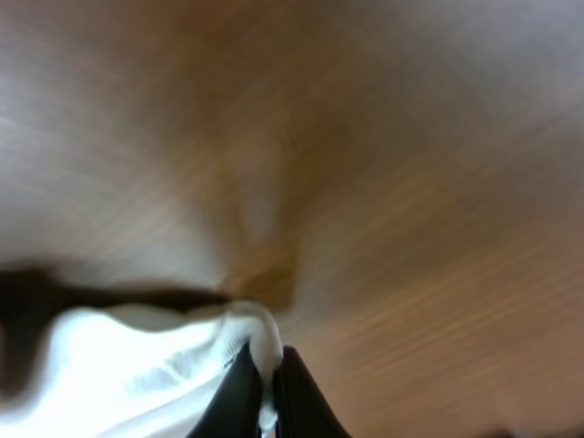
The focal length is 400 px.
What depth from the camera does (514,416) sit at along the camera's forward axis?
0.219 m

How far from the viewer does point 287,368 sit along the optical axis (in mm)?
77

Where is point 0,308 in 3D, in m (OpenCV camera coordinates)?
(-0.059, 0.018, 0.077)

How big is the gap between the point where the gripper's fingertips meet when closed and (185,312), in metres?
0.025

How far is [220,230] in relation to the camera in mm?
74

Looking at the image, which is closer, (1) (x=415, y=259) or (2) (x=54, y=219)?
(2) (x=54, y=219)

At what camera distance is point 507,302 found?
0.380ft

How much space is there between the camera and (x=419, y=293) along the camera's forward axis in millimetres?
104

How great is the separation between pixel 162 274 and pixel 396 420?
15.4 cm

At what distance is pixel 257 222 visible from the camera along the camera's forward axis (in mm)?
74

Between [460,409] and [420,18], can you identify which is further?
[460,409]

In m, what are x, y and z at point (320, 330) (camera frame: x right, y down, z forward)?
(0.008, 0.030, 0.108)

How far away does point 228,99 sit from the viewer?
55mm

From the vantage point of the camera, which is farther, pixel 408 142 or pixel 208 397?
pixel 208 397

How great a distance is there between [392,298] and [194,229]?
57 mm

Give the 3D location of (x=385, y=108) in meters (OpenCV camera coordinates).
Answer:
(0.014, -0.017, 0.061)

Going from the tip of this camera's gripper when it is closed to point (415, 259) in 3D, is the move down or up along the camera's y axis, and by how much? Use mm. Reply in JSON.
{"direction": "up", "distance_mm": 25}

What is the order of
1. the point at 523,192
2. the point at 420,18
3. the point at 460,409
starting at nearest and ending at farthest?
the point at 420,18 < the point at 523,192 < the point at 460,409

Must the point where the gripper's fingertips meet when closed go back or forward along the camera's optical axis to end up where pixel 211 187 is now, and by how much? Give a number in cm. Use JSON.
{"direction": "back", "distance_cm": 2.9}

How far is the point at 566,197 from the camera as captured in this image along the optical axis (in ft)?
0.279

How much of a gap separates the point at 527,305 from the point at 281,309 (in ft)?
0.251

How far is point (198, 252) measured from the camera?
0.251 feet

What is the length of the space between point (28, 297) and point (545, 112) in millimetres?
101

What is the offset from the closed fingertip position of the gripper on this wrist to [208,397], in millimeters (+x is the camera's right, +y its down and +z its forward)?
(-17, 11, 6)

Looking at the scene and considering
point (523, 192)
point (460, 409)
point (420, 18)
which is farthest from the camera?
point (460, 409)

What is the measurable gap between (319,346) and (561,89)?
0.085 meters

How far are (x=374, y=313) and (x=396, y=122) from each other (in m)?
0.060
